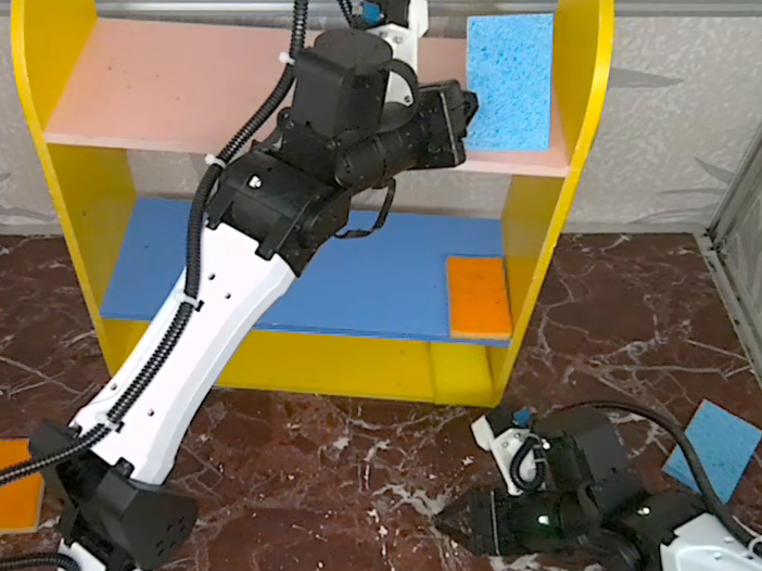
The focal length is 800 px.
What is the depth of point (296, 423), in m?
1.020
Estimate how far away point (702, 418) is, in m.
1.019
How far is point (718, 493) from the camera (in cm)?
94.4
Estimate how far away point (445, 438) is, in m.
1.010
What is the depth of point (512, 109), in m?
0.721
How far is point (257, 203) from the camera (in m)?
0.558
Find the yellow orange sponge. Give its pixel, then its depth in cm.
(477, 287), 95.9 cm
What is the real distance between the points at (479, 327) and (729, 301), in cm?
50.1
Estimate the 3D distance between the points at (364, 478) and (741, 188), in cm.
73.2
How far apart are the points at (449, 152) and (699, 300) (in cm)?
70.0
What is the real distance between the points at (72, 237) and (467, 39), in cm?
45.2
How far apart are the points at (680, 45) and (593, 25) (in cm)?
46.7
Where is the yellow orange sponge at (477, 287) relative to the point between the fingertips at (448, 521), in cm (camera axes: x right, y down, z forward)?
5.1, -25.5, 9.7
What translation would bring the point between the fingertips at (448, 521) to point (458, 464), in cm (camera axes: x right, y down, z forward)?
3.4, -3.6, 12.5
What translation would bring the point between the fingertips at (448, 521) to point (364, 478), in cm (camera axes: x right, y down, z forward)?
-8.3, -2.2, 11.2
